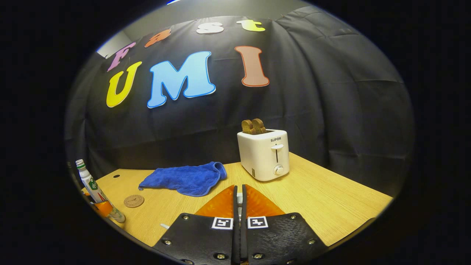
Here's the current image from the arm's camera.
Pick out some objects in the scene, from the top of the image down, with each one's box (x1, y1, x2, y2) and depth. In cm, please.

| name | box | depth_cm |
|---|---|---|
| brown letter I | [234, 46, 269, 87] | 54.5 |
| blue letter M | [147, 51, 216, 108] | 46.2 |
| white toaster | [237, 129, 290, 181] | 30.9 |
| blue towel | [138, 162, 227, 197] | 34.6 |

